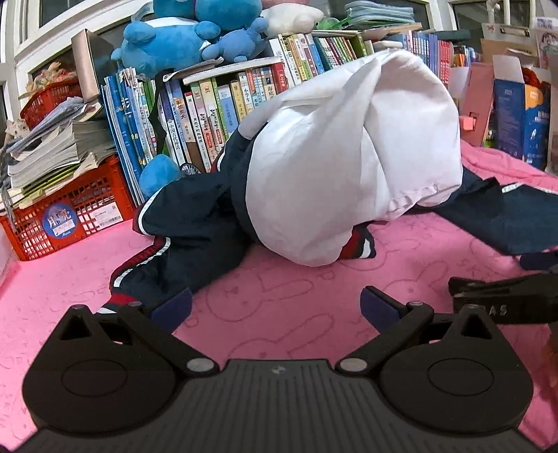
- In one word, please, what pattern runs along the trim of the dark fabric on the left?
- Stripes
- Work out whether the red basket located at (66, 208) or the point located at (279, 299) is the more distant one.
- The red basket
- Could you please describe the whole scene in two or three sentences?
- A pink surface holds a bunched-up white cloth and dark fabric with red and white trim, with black gripper parts in the foreground. Behind them is a row of books with blue plush toys on top. To the left, a red basket holds a stack of papers.
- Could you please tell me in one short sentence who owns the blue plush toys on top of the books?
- I can't tell from the photo who owns them.
